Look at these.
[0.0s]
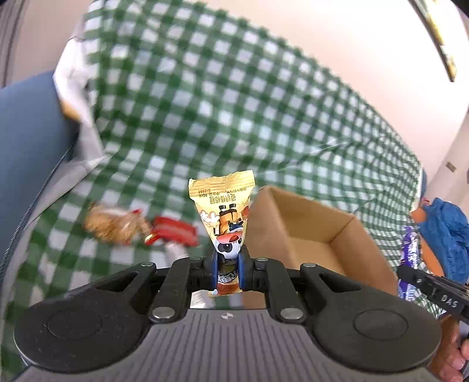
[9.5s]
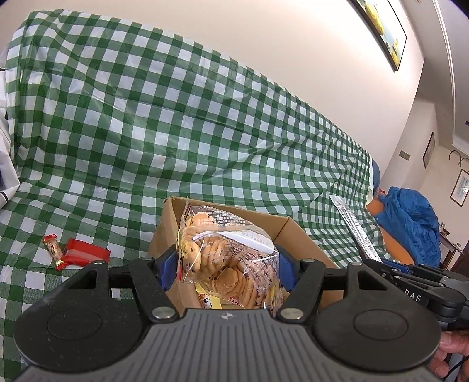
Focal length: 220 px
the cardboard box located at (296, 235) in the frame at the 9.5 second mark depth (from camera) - 44.9 cm
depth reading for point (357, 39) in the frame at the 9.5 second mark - 83.0 cm
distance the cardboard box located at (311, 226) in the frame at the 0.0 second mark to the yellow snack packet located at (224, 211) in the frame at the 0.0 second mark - 38.4 cm
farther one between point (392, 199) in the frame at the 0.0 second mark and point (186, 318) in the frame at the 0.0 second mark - point (392, 199) in the frame at the 0.0 second mark
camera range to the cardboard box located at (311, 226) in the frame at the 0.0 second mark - 46.3 cm
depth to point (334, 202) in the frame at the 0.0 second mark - 62.9 cm
